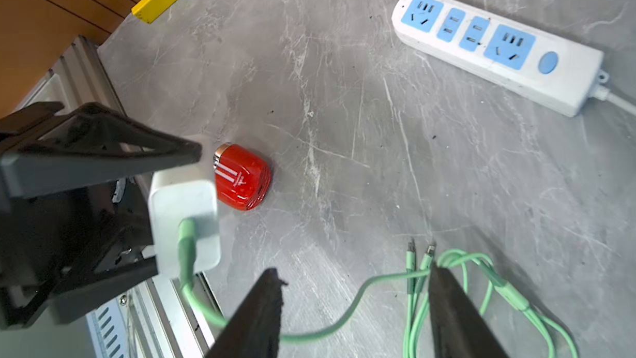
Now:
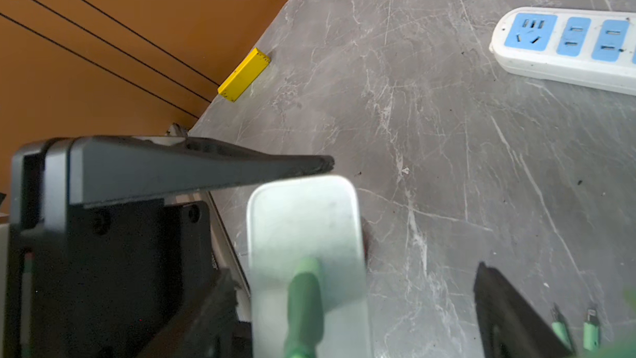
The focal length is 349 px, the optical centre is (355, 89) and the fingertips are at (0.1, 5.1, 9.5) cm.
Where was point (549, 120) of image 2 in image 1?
[424, 87]
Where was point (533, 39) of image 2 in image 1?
[423, 21]
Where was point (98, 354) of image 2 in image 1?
[49, 259]
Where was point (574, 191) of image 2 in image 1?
[429, 143]
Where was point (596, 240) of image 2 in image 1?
[435, 178]
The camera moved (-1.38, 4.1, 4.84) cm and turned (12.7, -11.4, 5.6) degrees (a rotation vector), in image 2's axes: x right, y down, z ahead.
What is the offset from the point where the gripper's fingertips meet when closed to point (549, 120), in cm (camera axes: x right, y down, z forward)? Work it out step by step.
Same point in image 1: (424, 87)
Lens distortion: small
Corrected for the turn = (424, 87) rotated by (-12.7, 11.4, -5.6) degrees = (506, 157)
Parallax in x = 506 - 549 = -43 px
Pixels from centre = 506 - 355 = 151 px
Depth = (focal length × move right - pixels from centre × move ahead) / parallax = (349 × (-1.38) - 151 × 4.84) / (-43) = (-481.62 - 730.84) / (-43) = -1212.46 / (-43) = 28.2 cm
Right of the camera = (x - centre x) × depth / focal length = (549 - 355) × 28.2 / 349 = 15.7 cm
Down from the camera = (y - centre y) × depth / focal length = (120 - 89) × 28.2 / 349 = 2.5 cm
Offset = (right, down, depth) - fingertips = (15.7, 2.5, 28.2) - (0.1, 5.1, 9.5) = (15.6, -2.6, 18.7) cm
If I closed now, would that point be between the fingertips? no
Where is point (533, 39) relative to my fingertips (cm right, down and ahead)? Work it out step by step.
Same point in image 1: (423, 21)
Lens distortion: small
Corrected for the turn = (423, 21) rotated by (-12.7, 11.4, -5.6) degrees = (493, 88)
Parallax in y = 88 - 39 = 49 px
Pixels from centre = 88 - 89 = -1 px
Depth = (focal length × move down - pixels from centre × move ahead) / parallax = (349 × 4.1 - (-1) × 4.84) / 49 = (1430.9 - (-4.84)) / 49 = 1435.74 / 49 = 29.3 cm
Right of the camera ≈ 15.1 cm
Down from the camera ≈ -3.9 cm
Offset = (right, down, depth) - fingertips = (15.1, -3.9, 29.3) - (0.1, 5.1, 9.5) = (15.0, -9.0, 19.8) cm
If I closed now, would that point be between the fingertips? no
